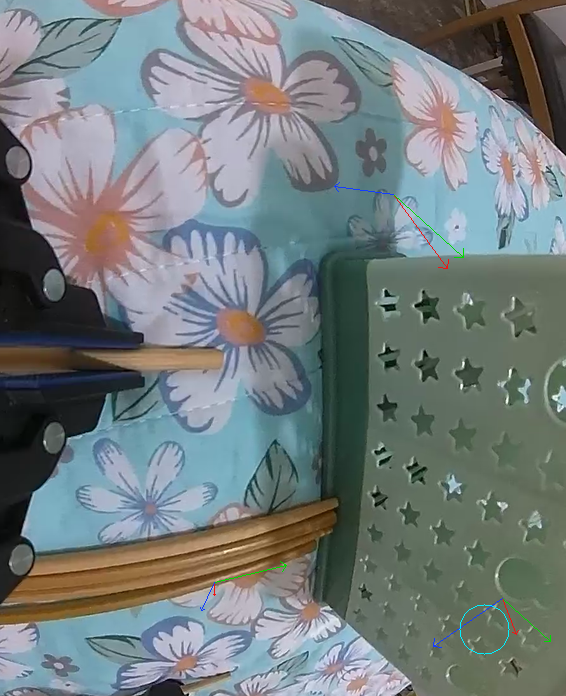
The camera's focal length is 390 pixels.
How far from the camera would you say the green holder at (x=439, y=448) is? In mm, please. 116 mm
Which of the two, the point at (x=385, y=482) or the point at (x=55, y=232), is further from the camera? the point at (x=385, y=482)
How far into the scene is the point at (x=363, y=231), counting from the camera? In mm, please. 148 mm
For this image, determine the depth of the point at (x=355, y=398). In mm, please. 146 mm
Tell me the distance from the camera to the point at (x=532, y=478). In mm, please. 86 mm
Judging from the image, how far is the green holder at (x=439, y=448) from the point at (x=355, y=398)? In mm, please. 40 mm
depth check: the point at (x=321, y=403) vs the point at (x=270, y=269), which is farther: the point at (x=321, y=403)
